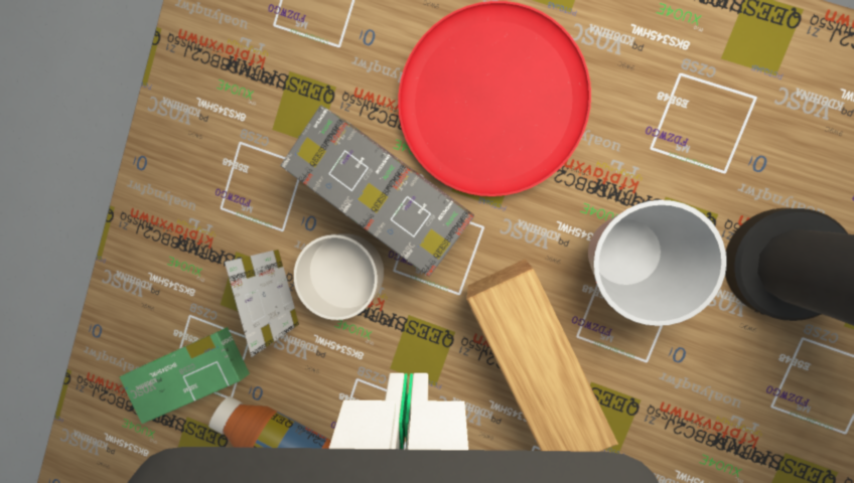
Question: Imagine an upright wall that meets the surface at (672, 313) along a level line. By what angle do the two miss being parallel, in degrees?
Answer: 10°

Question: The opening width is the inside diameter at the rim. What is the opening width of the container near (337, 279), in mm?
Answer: 68 mm

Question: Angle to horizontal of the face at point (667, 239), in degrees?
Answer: 80°

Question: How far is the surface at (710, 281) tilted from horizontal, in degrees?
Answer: 80°

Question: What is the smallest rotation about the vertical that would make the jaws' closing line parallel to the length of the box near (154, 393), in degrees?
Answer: 25°

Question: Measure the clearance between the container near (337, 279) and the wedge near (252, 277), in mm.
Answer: 21 mm

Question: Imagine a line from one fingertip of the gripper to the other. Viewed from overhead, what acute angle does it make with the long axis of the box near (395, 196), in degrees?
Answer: 36°

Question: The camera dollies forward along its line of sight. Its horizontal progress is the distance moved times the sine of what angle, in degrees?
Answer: 8°

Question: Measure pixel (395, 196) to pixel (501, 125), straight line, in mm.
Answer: 125 mm

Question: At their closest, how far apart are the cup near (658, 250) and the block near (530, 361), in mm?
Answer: 37 mm

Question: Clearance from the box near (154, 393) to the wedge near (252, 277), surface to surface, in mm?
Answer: 21 mm

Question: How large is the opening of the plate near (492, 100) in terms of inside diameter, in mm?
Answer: 156 mm

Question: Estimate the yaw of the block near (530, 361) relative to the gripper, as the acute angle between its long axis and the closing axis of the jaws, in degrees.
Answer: 64°

